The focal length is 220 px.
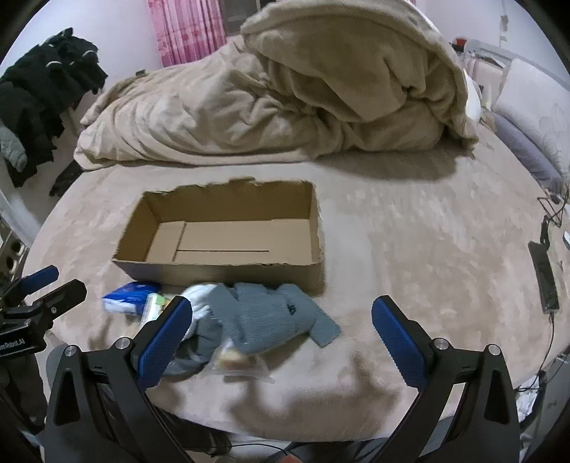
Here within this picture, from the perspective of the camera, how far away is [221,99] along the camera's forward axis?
34.6 cm

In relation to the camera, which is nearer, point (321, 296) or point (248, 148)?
point (321, 296)

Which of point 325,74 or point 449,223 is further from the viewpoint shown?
point 449,223

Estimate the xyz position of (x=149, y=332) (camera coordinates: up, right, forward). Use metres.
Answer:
(-0.042, -0.056, 0.073)

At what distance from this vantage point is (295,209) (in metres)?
0.306

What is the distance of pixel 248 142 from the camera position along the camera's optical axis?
409 mm

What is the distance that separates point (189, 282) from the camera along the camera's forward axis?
24.4 centimetres

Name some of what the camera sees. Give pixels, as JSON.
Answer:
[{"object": "cable", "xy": [543, 274]}, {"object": "clear bag", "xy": [239, 360]}]

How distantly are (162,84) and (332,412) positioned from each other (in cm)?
85.9

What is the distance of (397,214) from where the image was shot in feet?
1.035

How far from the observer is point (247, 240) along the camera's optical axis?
303 millimetres

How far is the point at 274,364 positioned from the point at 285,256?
137mm

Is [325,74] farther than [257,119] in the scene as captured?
No

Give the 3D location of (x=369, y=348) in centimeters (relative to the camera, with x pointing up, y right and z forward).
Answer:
(-12.4, 9.4, 20.0)

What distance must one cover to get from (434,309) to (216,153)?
18.79 inches

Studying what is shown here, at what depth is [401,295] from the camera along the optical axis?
9.09 inches

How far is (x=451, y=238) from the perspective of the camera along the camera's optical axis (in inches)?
10.85

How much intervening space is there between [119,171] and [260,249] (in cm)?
54.2
